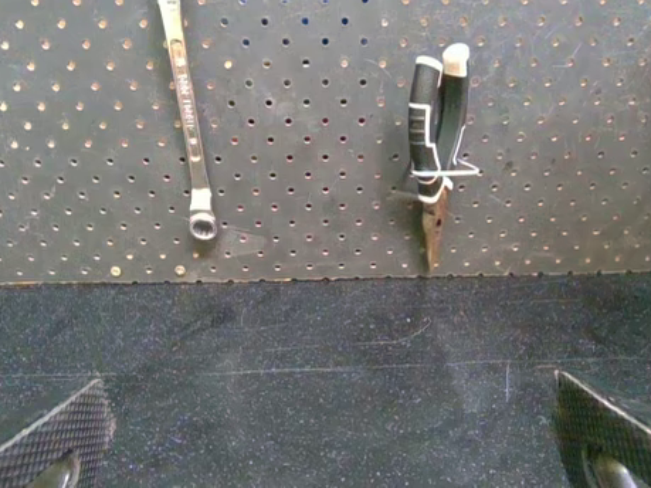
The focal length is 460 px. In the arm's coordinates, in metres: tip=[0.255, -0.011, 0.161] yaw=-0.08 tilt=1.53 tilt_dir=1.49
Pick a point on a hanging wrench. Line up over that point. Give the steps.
Hanging wrench: pixel (182, 105)
Where the gripper would land: below the picture
Gap right in the picture ≈ -0.108 m
Gap up in the picture ≈ 0.238 m
Picture right, in the arm's axes = (cos(yaw), sin(yaw)) = (cos(-0.08), sin(-0.08)) = (0.997, -0.080)
Picture up, in the arm's axes = (-sin(yaw), cos(yaw)) = (0.080, 0.997)
Move = gap right * picture right + gap up * picture up = -0.108 * (0.997, -0.080) + 0.238 * (0.080, 0.997) = (-0.089, 0.246) m
Goal = tip + move = (0.255, -0.011) + (-0.089, 0.246) = (0.166, 0.235) m
Length of the move = sqrt((-0.089)^2 + 0.246^2) = 0.262 m
Lined up already (within 0.02 m)? 0.262 >= 0.02, so no
